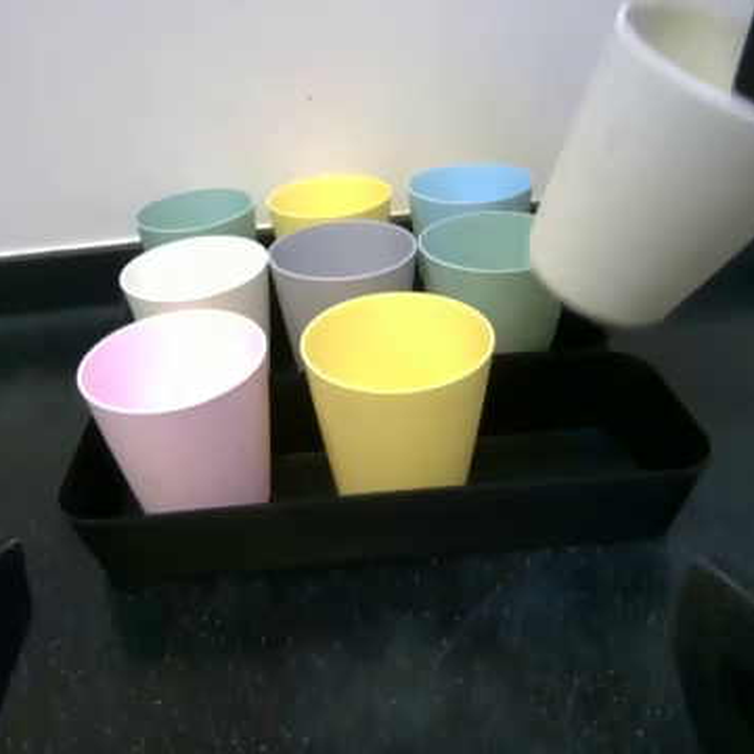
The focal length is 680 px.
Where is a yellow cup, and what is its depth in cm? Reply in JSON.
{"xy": [396, 346], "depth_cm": 36.6}
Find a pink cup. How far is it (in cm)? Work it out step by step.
Location: (172, 375)
Endpoints: (171, 313), (176, 510)
Span in the image = √((176 - 171)² + (510 - 313)²) = 197 px
True span ≈ 9.8 cm
Depth = focal length × true span / span in the image = 680 × 9.8 / 197 = 33.8 cm
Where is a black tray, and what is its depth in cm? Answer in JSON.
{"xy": [591, 451], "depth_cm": 38.2}
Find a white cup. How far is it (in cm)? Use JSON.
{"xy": [200, 273], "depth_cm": 43.2}
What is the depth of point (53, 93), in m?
0.555
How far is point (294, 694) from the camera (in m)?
0.274
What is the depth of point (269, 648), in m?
0.293
